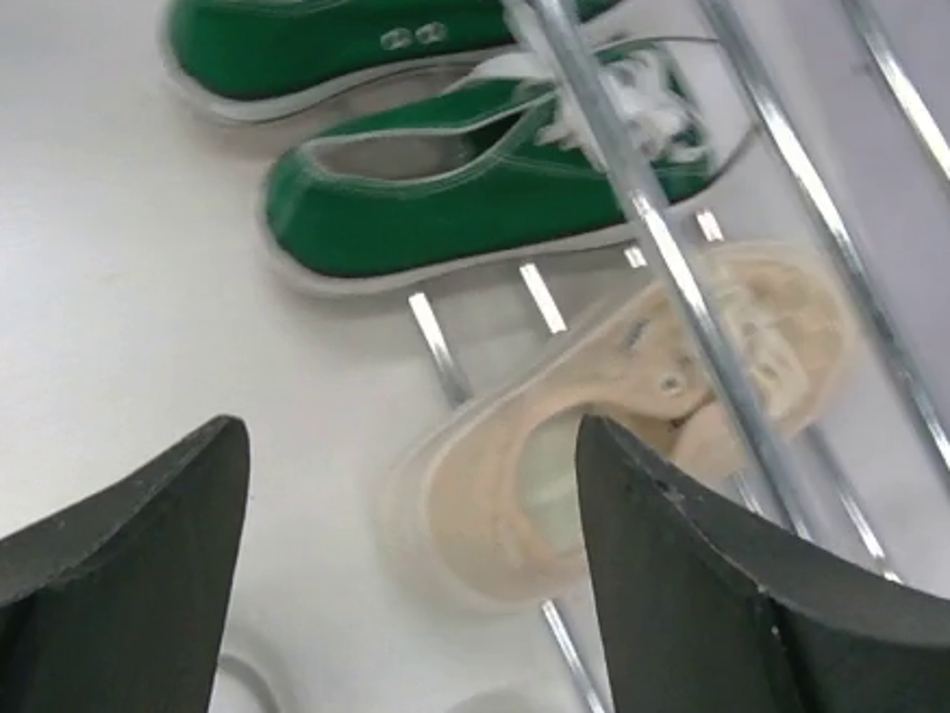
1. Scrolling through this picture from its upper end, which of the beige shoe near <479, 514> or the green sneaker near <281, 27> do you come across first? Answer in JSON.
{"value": "the green sneaker"}
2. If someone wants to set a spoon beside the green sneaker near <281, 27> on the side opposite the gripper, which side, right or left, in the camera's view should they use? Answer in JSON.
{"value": "left"}
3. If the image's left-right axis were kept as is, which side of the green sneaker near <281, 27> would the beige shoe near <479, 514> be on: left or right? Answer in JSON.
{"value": "right"}
